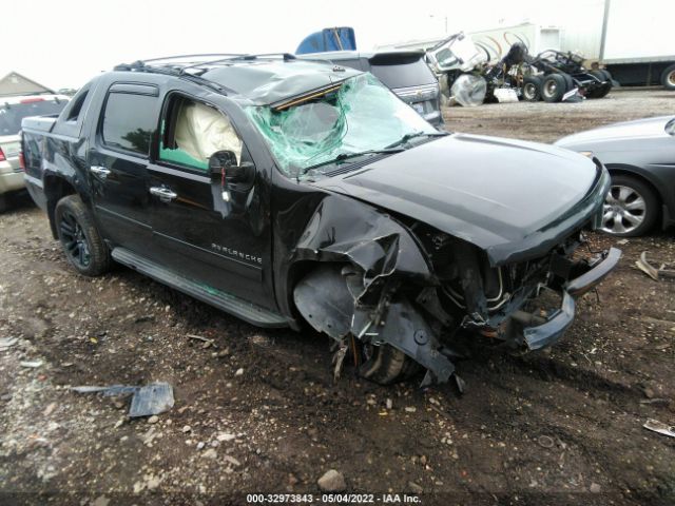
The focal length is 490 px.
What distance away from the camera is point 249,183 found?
9.25 feet

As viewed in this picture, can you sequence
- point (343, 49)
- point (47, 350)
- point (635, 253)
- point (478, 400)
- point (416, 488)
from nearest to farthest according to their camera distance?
point (416, 488) → point (478, 400) → point (47, 350) → point (635, 253) → point (343, 49)

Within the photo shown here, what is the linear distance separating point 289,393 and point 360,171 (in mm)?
1364

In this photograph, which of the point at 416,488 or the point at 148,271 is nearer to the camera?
the point at 416,488

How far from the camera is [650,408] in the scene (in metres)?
2.57

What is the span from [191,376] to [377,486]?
1466mm

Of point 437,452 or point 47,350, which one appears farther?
point 47,350

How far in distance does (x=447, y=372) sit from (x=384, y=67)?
18.9 feet

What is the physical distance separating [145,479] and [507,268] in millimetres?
2054

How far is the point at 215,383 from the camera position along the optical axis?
10.1 feet

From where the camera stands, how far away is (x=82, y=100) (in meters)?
4.40

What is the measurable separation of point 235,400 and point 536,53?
22.3m

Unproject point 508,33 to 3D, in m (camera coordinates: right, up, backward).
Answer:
(7.41, 9.51, -21.23)

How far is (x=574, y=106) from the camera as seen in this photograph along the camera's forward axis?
593 inches

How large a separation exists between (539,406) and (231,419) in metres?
1.69

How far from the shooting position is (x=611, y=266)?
2.96m

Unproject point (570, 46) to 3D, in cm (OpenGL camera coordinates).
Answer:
(1026, 910, -2167)

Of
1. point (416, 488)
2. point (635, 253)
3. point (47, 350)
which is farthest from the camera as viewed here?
point (635, 253)

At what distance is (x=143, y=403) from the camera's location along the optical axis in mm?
2912

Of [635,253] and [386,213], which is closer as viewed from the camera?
[386,213]

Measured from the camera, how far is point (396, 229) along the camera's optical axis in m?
2.31

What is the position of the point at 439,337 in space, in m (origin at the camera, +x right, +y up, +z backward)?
(0.52, -0.43, -2.49)

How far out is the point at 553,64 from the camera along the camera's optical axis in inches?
679
